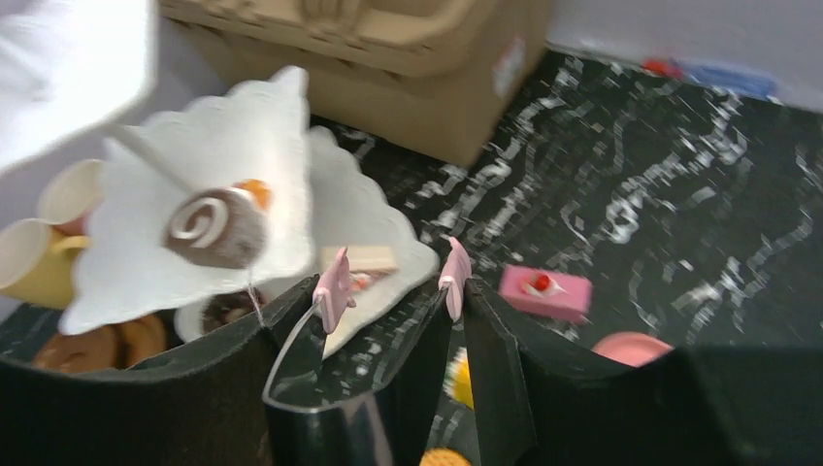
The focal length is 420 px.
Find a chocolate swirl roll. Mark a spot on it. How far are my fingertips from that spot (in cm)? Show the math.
Where the fingertips would meet: at (390, 287), depth ≈ 14.9 cm
Chocolate swirl roll: at (215, 228), depth ≈ 27.3 cm
Ahead = object depth − fingertip depth = 27.3 − 14.9 = 12.4 cm
Right of the fingertips ≈ -12.0 cm
Down from the fingertips ≈ -2.3 cm
Distance = √(ahead² + right² + down²) = √(12.4² + (-12.0)² + (-2.3)²) = 17.4 cm
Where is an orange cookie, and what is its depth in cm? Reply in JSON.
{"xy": [78, 353], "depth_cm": 42.6}
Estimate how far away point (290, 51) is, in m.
0.406
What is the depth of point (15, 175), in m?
0.512
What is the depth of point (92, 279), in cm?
31.0
